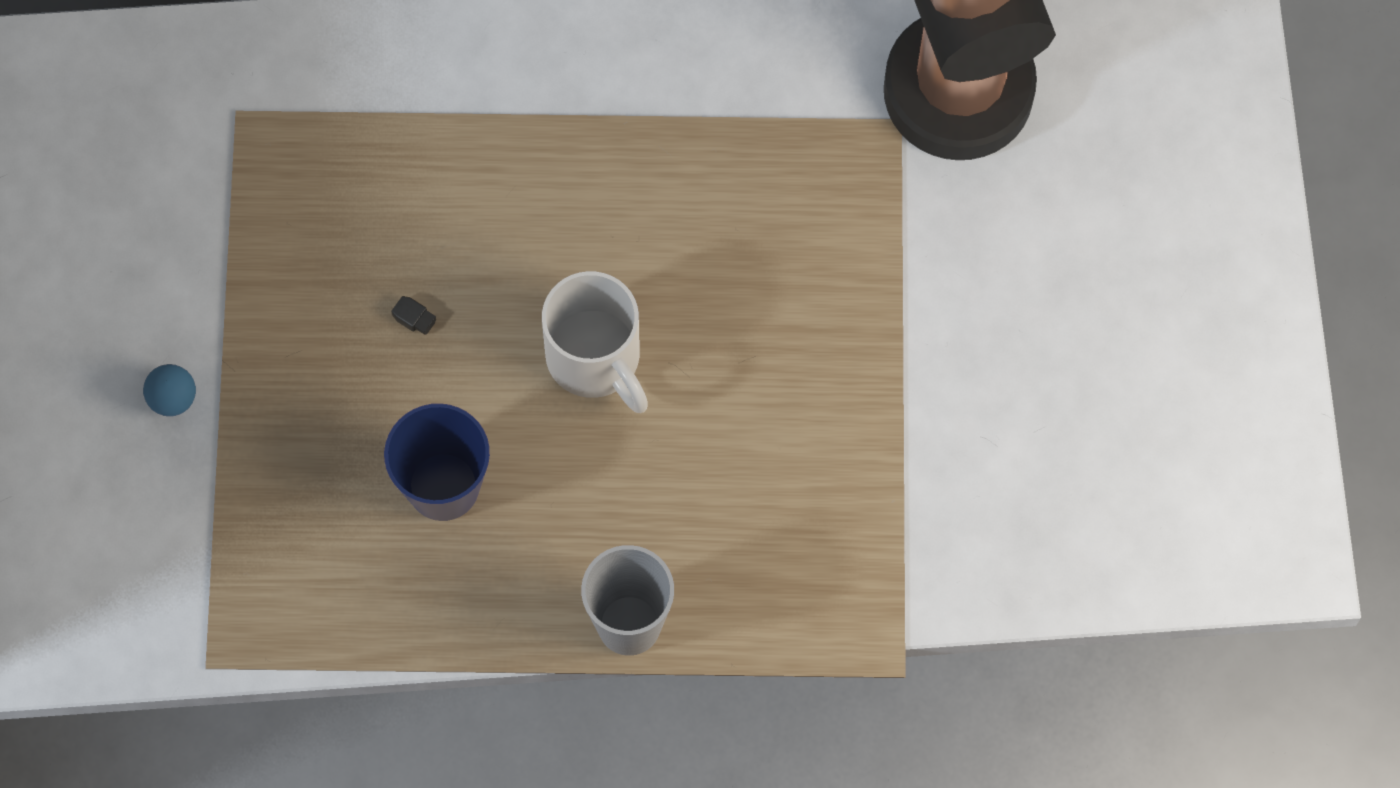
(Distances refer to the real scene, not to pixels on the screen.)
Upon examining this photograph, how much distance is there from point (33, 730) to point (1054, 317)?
1.077m

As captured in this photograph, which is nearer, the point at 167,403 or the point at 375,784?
the point at 167,403

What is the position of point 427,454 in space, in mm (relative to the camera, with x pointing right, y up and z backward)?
(-206, -46, -2832)

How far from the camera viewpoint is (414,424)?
9.123ft

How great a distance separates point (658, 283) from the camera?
2888mm

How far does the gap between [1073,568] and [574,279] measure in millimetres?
434

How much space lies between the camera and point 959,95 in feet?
9.381

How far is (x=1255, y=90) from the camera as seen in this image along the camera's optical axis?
9.662 feet

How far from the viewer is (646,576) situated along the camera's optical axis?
9.044 feet

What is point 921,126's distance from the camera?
2893mm

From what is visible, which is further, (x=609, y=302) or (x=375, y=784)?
(x=375, y=784)

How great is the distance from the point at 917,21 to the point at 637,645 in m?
0.550

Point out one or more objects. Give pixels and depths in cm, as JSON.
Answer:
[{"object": "cup", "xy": [628, 597], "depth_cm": 280.5}]

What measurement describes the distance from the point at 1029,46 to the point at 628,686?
88.9 cm

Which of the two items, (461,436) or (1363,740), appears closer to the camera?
(461,436)

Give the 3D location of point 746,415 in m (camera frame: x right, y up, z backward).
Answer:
(0.035, -0.016, -2.855)

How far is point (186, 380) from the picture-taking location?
2.828 meters

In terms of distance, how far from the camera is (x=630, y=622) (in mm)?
2799
